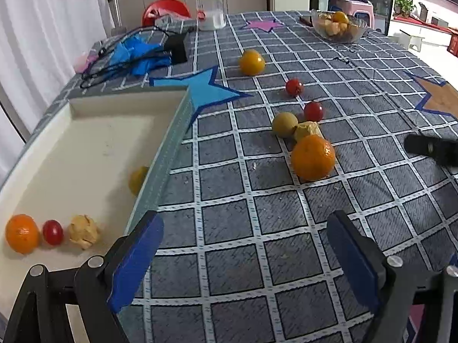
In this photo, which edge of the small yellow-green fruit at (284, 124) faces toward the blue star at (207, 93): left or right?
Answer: Left.
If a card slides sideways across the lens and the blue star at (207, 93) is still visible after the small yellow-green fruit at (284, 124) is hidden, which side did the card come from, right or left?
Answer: Right.
